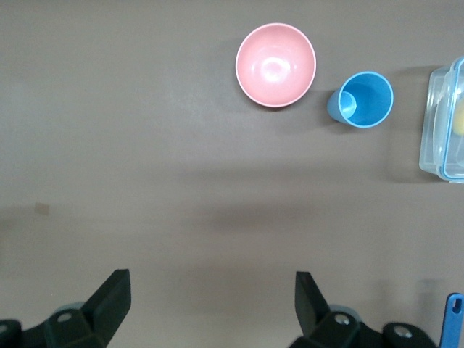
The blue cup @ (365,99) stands 0.103 m high.
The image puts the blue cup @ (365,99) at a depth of 0.486 m.
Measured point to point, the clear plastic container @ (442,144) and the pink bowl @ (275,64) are 0.310 m apart.
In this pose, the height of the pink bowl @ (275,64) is 0.050 m.
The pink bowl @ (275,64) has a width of 0.133 m.
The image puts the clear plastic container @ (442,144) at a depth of 0.456 m.
